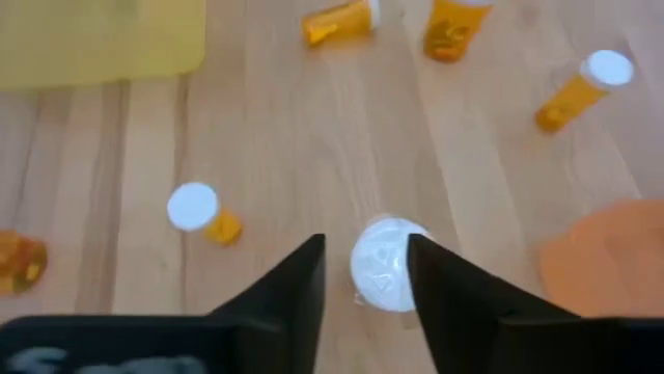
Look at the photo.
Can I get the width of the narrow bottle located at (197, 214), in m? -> 0.021
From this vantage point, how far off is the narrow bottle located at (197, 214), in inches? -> 6.9
